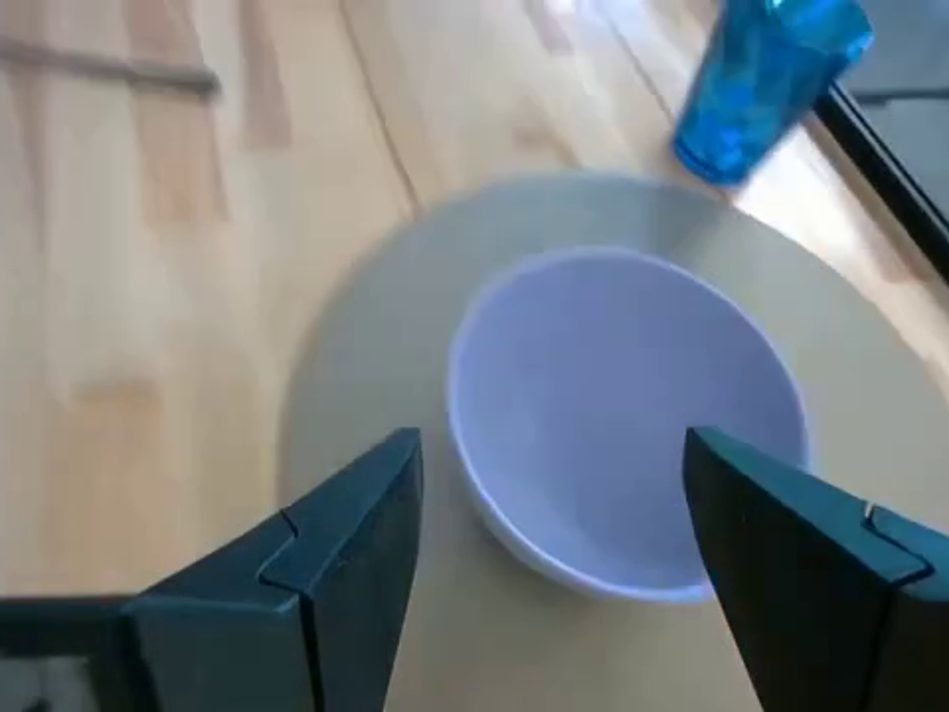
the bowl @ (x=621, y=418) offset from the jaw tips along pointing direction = 7.6 inches
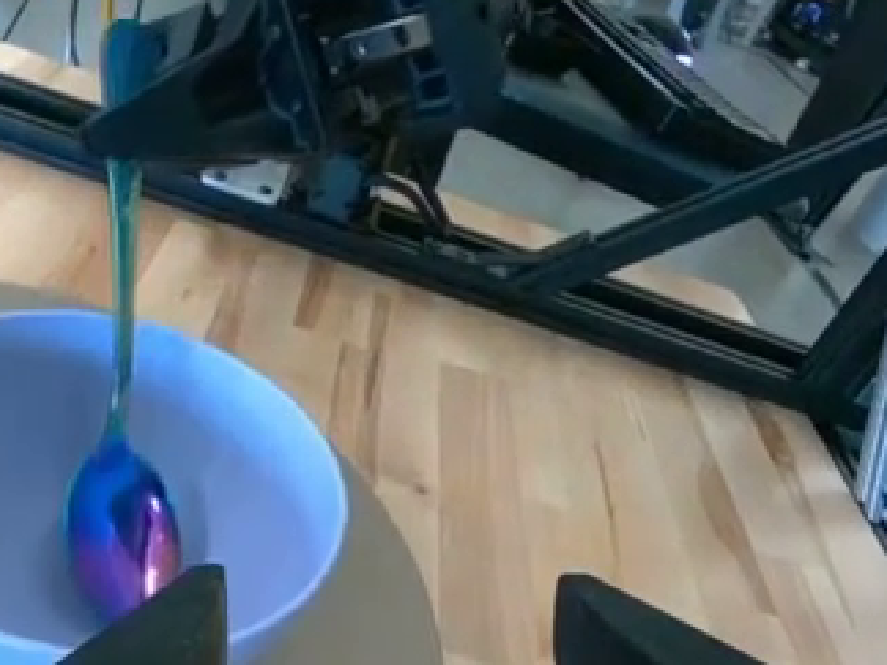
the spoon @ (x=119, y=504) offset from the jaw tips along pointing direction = 6.8 inches
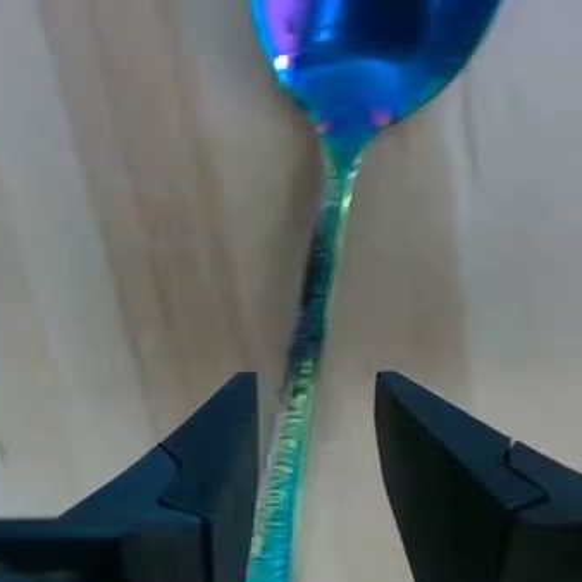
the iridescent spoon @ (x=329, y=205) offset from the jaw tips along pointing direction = 0.5 inches
